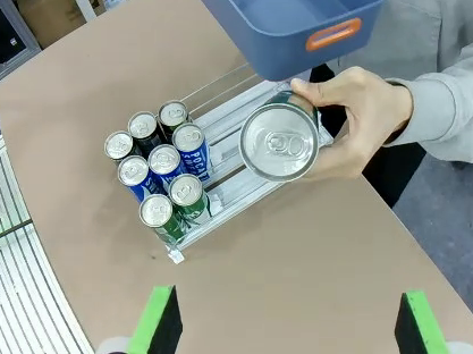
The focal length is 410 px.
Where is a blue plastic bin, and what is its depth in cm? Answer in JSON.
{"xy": [294, 1], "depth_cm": 58.2}
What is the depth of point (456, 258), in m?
1.64
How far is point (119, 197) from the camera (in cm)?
74.4
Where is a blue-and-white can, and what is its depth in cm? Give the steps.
Location: (187, 137)
Endpoints: (181, 158), (207, 145)
Size in the image = √((207 - 181)² + (158 - 145)²) = 29 px
Real size ≈ 4.6 cm
Distance from the camera = focal length × real size / size in the image = 410 × 4.6 / 29 = 65.0 cm
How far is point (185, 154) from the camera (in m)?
0.64
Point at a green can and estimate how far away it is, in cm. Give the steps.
Location: (187, 194)
Endpoints: (176, 206), (205, 193)
Size in the image = √((205 - 176)² + (206 - 193)²) = 32 px
Real size ≈ 4.8 cm
Distance from the camera = focal length × real size / size in the image = 410 × 4.8 / 32 = 61.5 cm
